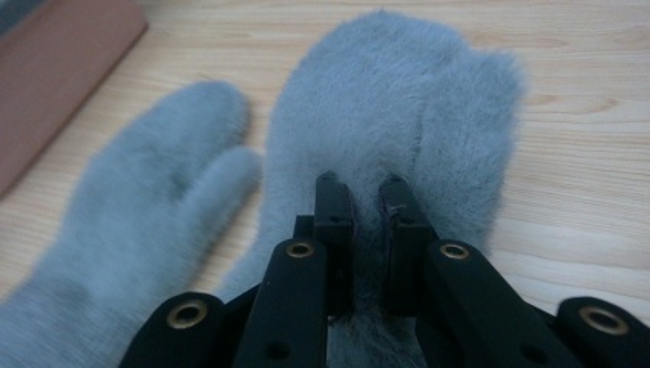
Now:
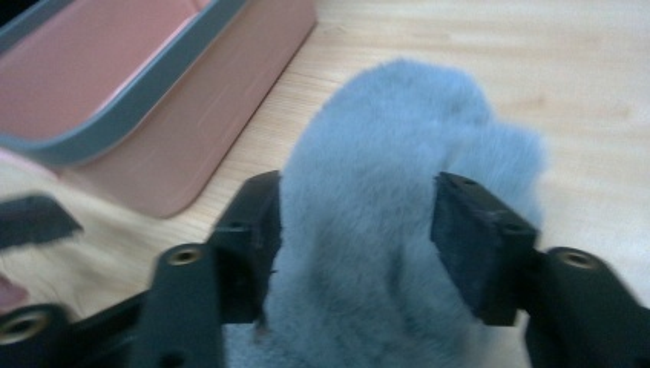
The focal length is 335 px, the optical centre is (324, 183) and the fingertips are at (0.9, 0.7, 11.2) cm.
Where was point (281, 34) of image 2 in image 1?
[98, 39]
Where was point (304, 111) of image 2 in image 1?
[129, 107]
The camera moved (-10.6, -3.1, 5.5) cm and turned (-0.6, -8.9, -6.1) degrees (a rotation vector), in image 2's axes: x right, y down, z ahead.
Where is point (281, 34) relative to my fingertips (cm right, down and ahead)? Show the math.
Same point in image 1: (98, 39)
Lens distortion: small
With the camera's turn undone = (98, 39) rotated by (0.6, 8.9, 6.1) degrees = (181, 28)
Disparity in x = 181 − 281 = -100 px
Pixels from centre = 181 − 324 = -143 px
Depth = (focal length × move right − pixels from centre × move ahead) ÷ disparity = (335 × (-10.6) − (-143) × 5.5) ÷ (-100) = (-3551 − (-786.5)) ÷ (-100) = -2764.5 ÷ (-100) = 27.6 cm
Right of the camera = (x − centre x) × depth ÷ focal length = (281 − 324) × 27.6 ÷ 335 = -3.5 cm
Down from the camera = (y − centre y) × depth ÷ focal length = (34 − 183) × 27.6 ÷ 335 = -12.3 cm
From the fingertips = (right, down, depth) − fingertips = (-3.5, -12.3, 27.6) − (0.9, 0.7, 11.2) = (-4.4, -13.0, 16.4) cm
If I closed now, would that point be between the fingertips? no
